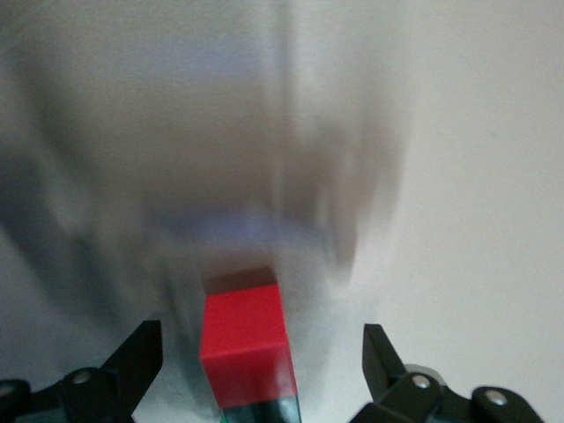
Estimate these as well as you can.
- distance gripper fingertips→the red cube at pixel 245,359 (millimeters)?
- The fingertips are 37 millimeters from the red cube at pixel 245,359.
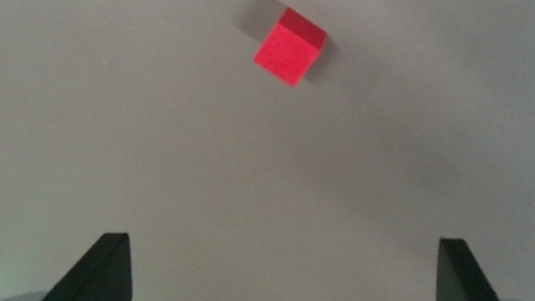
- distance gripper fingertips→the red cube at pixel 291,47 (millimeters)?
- The fingertips are 199 millimeters from the red cube at pixel 291,47.
